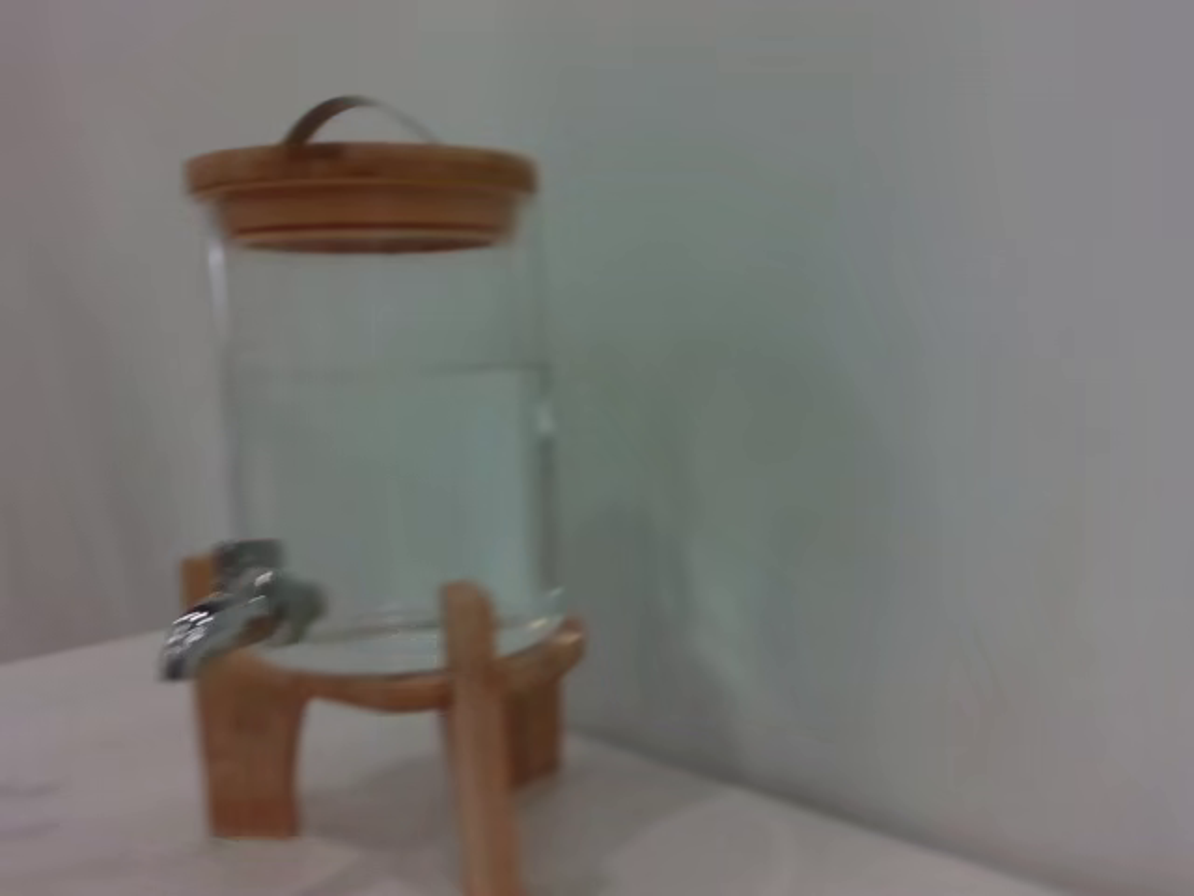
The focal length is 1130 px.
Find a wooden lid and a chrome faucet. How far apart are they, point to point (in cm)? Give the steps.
Wooden lid: at (295, 195), depth ≈ 45.0 cm
Chrome faucet: at (258, 605), depth ≈ 47.4 cm
Difference across the image ≈ 16.7 cm
Depth difference = 47.4 - 45.0 = 2.4 cm
Total distance = √(difference across the image² + depth difference²) = √(16.7² + 2.4²) = 16.9 cm
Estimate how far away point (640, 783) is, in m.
0.619
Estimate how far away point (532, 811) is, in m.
0.588
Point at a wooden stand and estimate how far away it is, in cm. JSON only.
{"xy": [495, 700], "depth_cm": 45.7}
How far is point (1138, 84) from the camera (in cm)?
43.6
